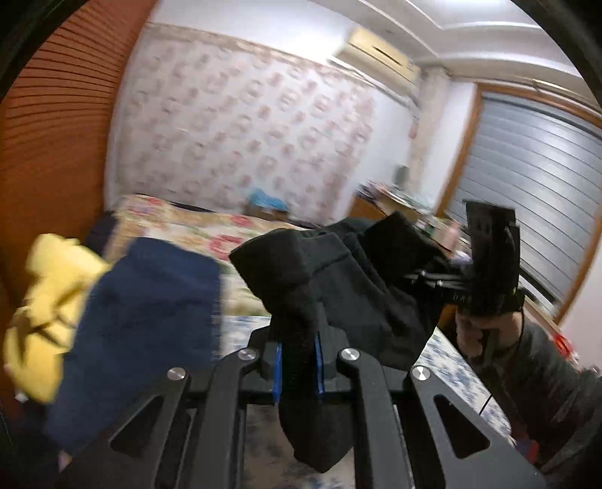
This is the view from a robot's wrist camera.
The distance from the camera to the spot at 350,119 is 1.88 m.
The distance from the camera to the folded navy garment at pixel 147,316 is 0.20 m.
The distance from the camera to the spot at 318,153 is 1.98 m.
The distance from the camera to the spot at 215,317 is 0.25 m.
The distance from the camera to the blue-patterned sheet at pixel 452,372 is 0.38 m.
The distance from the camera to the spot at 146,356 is 0.17 m.
